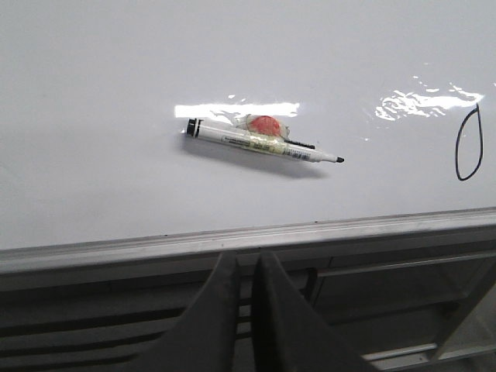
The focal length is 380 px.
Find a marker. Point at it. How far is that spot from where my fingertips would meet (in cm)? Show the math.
Where the fingertips would meet: pixel (247, 279), depth ≈ 11.6 cm
Marker: pixel (202, 129), depth ≈ 30.3 cm
Forward = object depth - fingertip depth = 30.3 - 11.6 = 18.7 cm
Right of the fingertips ≈ -3.6 cm
Down from the fingertips ≈ -6.6 cm
Straight-line distance = √(forward² + right² + down²) = √(18.7² + (-3.6)² + (-6.6)²) = 20.2 cm
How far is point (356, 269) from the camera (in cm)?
47.1
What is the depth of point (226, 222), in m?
0.33
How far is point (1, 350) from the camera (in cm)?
40.6
